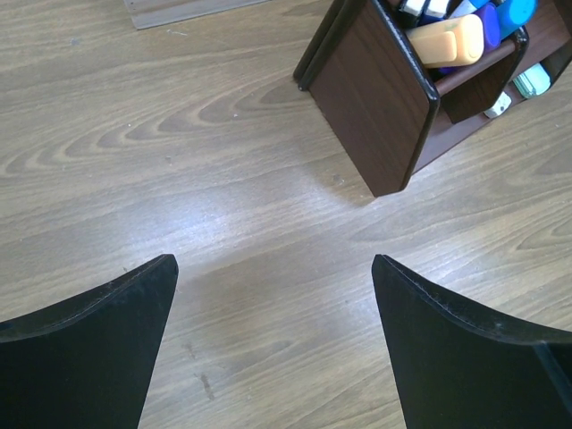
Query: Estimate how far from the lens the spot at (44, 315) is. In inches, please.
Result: 3.3 inches
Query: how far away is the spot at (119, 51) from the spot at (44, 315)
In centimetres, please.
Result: 28.9 centimetres
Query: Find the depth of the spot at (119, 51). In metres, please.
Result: 0.301 metres
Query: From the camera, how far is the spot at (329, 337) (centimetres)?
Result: 31.2 centimetres
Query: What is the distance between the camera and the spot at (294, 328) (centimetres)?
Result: 30.7 centimetres
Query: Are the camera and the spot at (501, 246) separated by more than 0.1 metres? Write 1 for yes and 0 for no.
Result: 1
